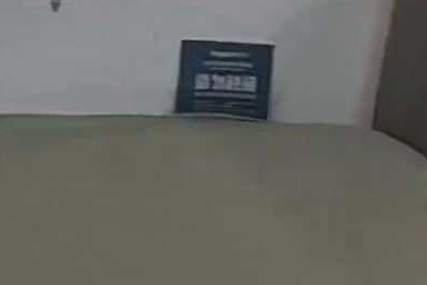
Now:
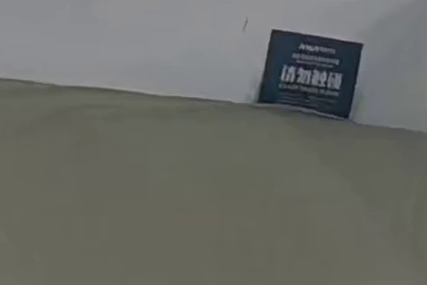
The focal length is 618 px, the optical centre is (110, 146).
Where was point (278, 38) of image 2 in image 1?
[189, 48]
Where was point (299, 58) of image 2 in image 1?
[211, 65]
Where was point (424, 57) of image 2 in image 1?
[336, 51]
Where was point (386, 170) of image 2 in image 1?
[302, 167]
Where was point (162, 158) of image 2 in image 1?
[80, 178]
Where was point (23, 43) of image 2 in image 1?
out of view
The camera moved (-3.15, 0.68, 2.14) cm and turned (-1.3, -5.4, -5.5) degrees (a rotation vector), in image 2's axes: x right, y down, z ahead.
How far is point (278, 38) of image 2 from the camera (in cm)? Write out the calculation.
In image 1: (189, 48)
Lens distortion: too large to triangulate
Estimated depth ≈ 102.2 cm
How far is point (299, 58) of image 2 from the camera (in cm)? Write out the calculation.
In image 1: (211, 65)
Lens distortion: too large to triangulate
Estimated depth ≈ 103.8 cm
